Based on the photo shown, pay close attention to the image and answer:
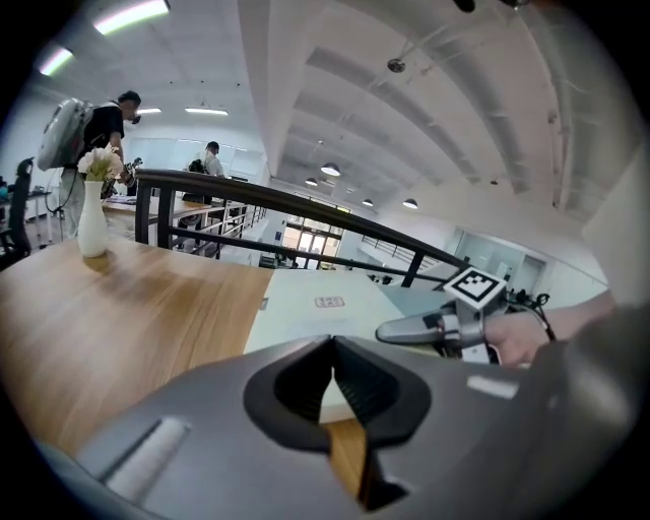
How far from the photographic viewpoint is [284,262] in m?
7.522

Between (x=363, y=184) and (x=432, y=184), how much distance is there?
9.898 ft

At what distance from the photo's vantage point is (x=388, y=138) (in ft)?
11.102

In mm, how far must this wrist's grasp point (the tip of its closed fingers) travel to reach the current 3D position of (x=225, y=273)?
412

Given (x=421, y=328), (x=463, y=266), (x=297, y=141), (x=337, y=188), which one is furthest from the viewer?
(x=337, y=188)

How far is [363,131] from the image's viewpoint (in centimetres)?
336.7

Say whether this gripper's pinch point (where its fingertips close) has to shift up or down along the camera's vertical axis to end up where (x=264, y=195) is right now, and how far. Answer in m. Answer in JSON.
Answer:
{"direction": "up", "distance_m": 0.302}

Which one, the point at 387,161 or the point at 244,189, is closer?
the point at 244,189

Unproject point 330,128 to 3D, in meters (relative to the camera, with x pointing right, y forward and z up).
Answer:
(0.027, 3.527, 3.715)

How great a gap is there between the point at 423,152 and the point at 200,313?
5.370 m

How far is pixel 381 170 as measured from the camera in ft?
16.568

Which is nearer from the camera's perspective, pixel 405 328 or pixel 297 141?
pixel 405 328

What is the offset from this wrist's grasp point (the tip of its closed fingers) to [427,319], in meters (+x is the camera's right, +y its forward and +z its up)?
(0.118, 0.063, -0.023)

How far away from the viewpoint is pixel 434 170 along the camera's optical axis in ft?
13.275

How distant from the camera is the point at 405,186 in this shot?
5600 millimetres

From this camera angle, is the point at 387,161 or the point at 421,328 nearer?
the point at 421,328

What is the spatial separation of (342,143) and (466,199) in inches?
175.31

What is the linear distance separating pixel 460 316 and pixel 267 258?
24.184ft

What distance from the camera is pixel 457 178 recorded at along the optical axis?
12.584 feet

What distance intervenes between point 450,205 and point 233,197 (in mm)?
6251

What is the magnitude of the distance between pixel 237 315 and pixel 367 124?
4662 mm

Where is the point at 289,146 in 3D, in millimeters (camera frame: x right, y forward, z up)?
(-1441, 4753, 4154)

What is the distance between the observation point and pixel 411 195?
5.626m

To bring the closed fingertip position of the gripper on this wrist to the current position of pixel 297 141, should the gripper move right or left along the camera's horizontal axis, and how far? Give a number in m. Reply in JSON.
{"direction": "left", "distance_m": 1.104}

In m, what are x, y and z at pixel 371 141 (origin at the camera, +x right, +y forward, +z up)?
(1.152, 3.560, 3.305)

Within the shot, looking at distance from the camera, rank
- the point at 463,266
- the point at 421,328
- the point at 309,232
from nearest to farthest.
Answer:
the point at 421,328 < the point at 463,266 < the point at 309,232

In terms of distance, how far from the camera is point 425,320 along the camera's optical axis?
0.568ft
